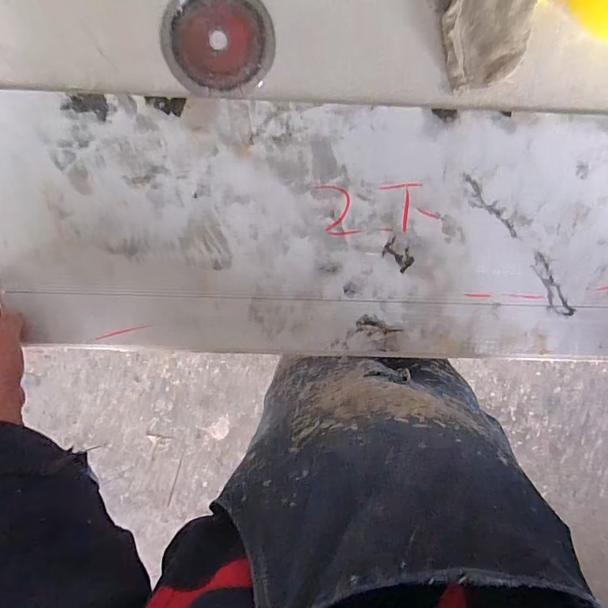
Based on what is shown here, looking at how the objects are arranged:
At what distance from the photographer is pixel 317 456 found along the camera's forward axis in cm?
34.2

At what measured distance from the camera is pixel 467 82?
18.13 inches

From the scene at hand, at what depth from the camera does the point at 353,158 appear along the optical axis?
0.477 meters

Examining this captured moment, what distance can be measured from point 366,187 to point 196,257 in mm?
213

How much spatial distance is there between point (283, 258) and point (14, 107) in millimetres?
325

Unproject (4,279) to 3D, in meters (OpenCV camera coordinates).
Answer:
(-0.337, -0.024, 0.517)

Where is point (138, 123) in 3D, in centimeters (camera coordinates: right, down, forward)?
(-18.0, -19.8, 50.0)

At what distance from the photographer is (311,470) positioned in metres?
0.326

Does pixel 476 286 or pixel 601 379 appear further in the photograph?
pixel 601 379

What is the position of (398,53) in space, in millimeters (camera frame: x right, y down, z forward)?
(110, -279, 471)

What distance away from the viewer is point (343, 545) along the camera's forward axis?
8.62 inches

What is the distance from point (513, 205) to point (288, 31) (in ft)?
1.055

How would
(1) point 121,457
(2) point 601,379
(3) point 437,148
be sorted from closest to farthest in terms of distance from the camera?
(3) point 437,148, (2) point 601,379, (1) point 121,457

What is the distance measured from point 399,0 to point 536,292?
14.33 inches

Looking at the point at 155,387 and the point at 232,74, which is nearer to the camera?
the point at 232,74

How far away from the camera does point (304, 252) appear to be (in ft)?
1.594

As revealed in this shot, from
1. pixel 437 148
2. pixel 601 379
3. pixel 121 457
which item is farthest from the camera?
pixel 121 457

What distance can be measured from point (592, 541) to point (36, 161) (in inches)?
75.62

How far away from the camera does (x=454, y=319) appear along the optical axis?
0.471 m

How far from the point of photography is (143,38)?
49.8cm

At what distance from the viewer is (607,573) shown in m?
1.275

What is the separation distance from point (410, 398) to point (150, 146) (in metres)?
0.404

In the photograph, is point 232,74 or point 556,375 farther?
point 556,375
